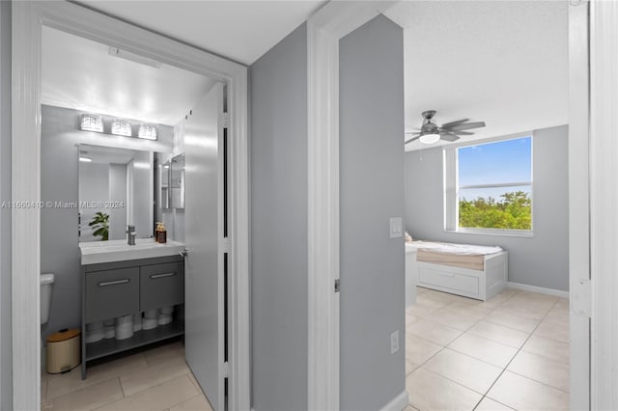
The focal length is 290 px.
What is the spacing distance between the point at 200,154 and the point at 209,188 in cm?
33

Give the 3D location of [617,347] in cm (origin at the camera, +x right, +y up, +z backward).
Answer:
(66, -30, -62)

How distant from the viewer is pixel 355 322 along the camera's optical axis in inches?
61.9

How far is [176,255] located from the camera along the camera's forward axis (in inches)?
110

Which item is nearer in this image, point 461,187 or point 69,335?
point 69,335

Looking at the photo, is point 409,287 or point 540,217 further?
point 540,217

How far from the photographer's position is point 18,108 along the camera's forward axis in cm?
117

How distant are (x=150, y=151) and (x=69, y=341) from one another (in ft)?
6.22

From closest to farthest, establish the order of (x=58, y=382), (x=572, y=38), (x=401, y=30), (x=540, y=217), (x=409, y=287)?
(x=572, y=38) → (x=401, y=30) → (x=58, y=382) → (x=409, y=287) → (x=540, y=217)

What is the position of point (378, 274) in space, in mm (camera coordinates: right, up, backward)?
(400, -400, -1689)

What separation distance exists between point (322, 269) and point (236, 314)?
79 cm

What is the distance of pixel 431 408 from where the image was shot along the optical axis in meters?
1.92

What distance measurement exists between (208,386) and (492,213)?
4968 mm

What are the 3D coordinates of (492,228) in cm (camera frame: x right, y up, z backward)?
(315, -39, -500)

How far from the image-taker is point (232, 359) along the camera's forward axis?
1867mm

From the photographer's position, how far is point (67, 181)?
2691 millimetres

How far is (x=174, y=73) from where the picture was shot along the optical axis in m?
2.11

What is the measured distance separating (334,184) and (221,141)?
891 millimetres

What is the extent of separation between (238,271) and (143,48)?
4.43 feet

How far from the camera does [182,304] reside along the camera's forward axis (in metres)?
2.94

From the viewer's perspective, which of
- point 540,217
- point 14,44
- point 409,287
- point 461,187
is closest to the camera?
point 14,44

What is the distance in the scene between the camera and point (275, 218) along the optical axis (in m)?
1.67
